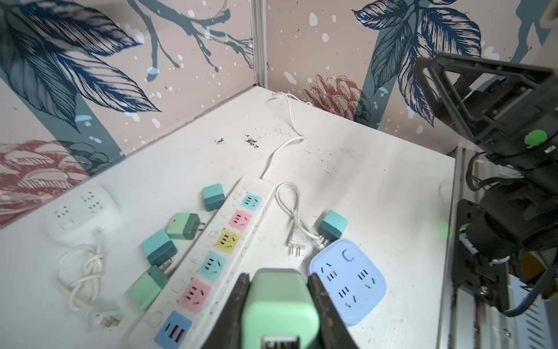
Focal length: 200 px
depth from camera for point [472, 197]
Roughly 17.3 inches.
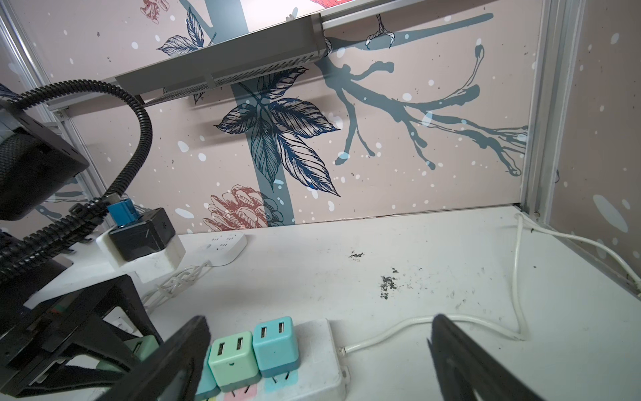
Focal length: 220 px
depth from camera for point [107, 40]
Roughly 22.6 inches.
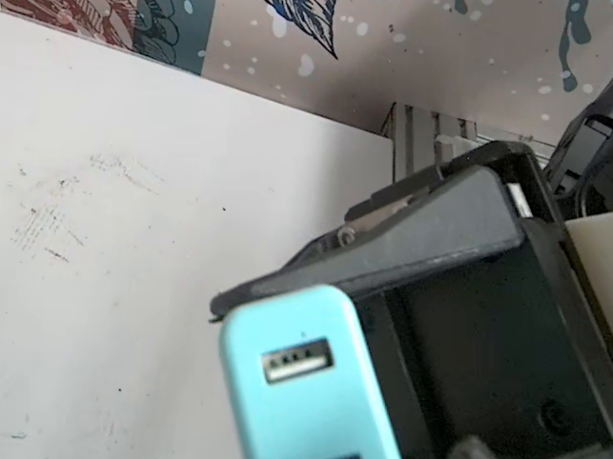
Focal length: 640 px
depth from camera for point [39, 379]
Roughly 16.3 inches.
